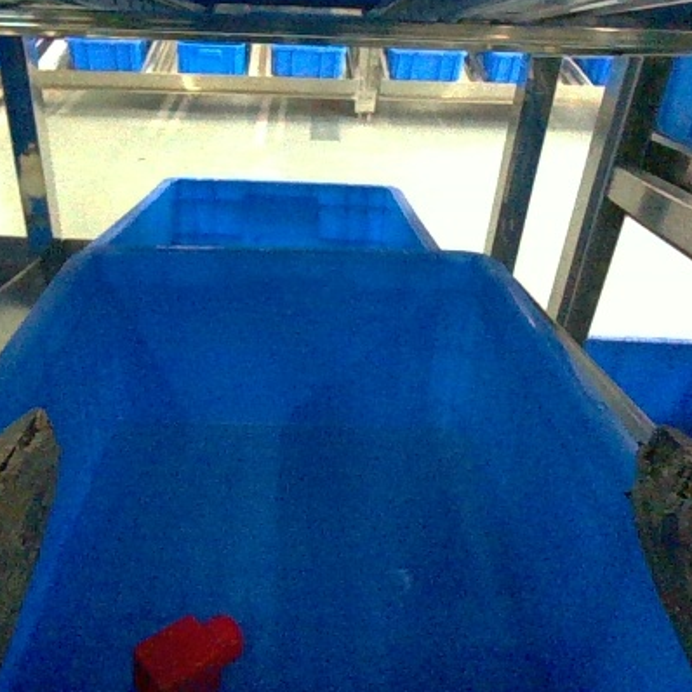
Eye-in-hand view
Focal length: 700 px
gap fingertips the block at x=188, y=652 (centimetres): 32.8
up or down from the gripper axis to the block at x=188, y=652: down
